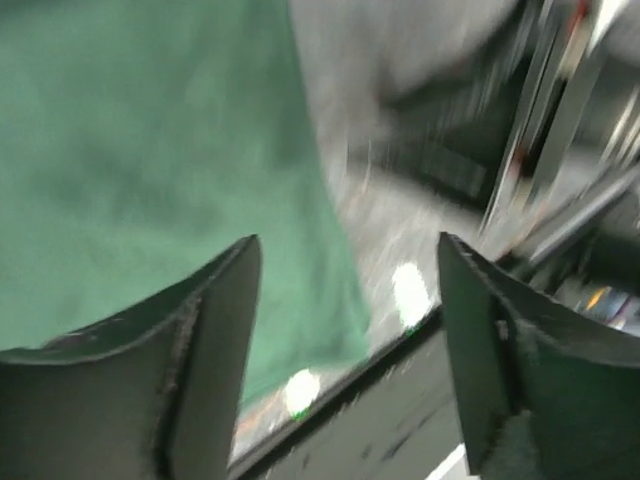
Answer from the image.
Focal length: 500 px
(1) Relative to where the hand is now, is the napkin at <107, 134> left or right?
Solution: Left.
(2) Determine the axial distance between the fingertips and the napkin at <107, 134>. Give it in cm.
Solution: About 8.1 centimeters.
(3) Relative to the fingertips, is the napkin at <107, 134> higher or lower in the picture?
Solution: Higher.
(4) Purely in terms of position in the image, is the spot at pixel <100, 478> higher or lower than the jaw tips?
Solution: Lower.
